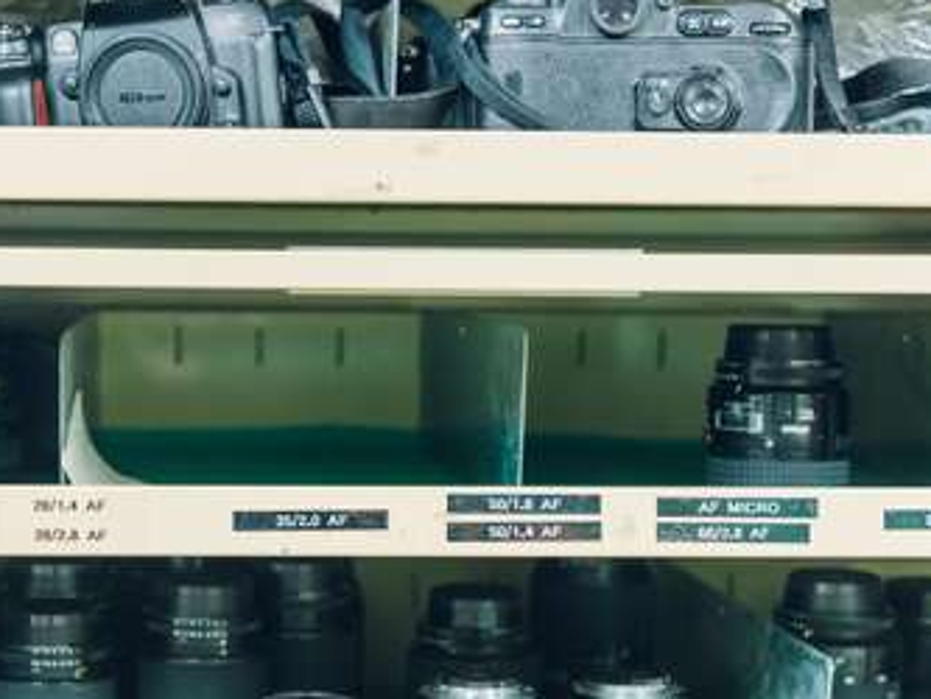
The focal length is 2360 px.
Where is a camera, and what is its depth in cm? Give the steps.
Pixel: (644, 51)
Edge pixels: (462, 29), (814, 76)
Apparent size = √((814 − 462)² + (76 − 29)²) = 355 px
Physical size ≈ 16.0 cm
Depth = focal length × physical size / apparent size = 2360 × 16.0 / 355 = 106.4 cm
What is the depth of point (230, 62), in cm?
105.1
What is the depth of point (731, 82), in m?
1.052
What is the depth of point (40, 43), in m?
1.078
